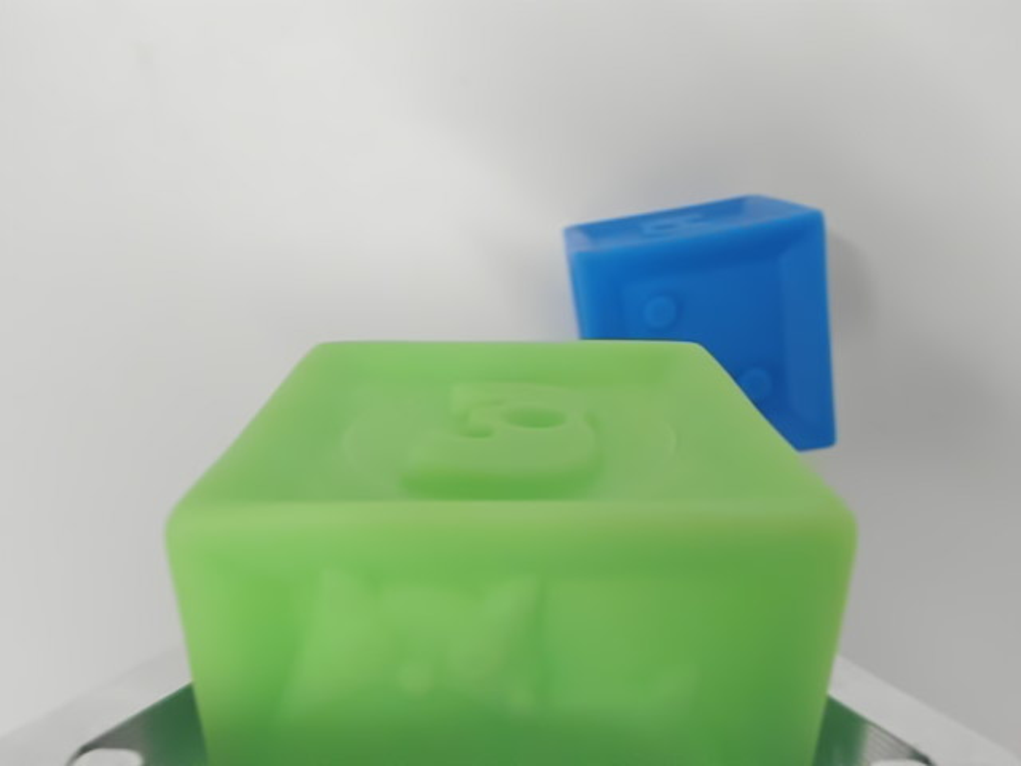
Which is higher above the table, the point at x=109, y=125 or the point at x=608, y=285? The point at x=608, y=285
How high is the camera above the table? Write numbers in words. Twenty-three centimetres
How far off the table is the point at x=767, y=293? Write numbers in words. Five centimetres
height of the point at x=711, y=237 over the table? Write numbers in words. Five centimetres
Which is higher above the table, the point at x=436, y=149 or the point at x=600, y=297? The point at x=600, y=297
